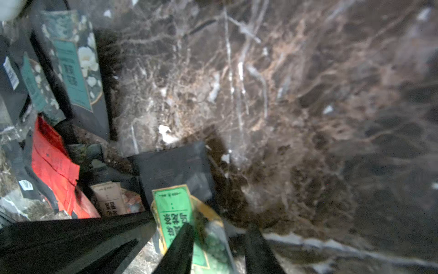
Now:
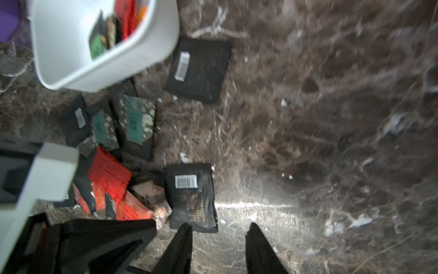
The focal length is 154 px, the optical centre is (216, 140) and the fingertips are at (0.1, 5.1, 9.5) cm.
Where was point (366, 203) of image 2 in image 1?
out of view
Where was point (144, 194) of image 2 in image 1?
[108, 201]
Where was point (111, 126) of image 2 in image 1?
[44, 81]
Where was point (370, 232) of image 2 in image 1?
out of view
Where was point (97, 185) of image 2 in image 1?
[42, 180]
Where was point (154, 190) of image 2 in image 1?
[123, 197]
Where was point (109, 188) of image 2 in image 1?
[55, 188]
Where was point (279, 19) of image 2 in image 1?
out of view
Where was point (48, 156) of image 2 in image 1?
out of view
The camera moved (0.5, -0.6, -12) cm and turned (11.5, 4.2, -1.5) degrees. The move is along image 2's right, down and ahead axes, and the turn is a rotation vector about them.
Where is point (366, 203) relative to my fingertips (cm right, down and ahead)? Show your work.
Same point in image 1: out of view, so can't triangulate
Estimated depth ≈ 14.9 cm
Right of the camera ≈ 14.6 cm
Down from the camera ≈ 5.7 cm
From the fingertips = (right, down, depth) - fingertips = (14.6, 5.7, 14.9) - (0.1, 5.1, 9.5) = (14.5, 0.6, 5.4) cm
Would the fingertips close on that exact spot? no
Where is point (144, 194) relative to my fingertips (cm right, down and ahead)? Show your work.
Same point in image 1: (108, 201)
Lens distortion: small
Corrected for the turn = (108, 201) rotated by (-11.5, -4.2, 1.5) degrees = (74, 242)
Shift in x = 74 - 144 = -70 px
Pixels from centre = 74 - 216 = -142 px
Depth = (focal length * move right - pixels from centre * move ahead) / shift = (154 * 0.5 - (-142) * (-12)) / (-70) = (77 - 1704) / (-70) = -1627 / (-70) = 23.2 cm
Right of the camera ≈ -10.9 cm
Down from the camera ≈ 7.7 cm
From the fingertips = (right, down, depth) - fingertips = (-10.9, 7.7, 23.2) - (0.1, 5.1, 9.5) = (-11.0, 2.6, 13.7) cm
Would the fingertips close on that exact spot? no
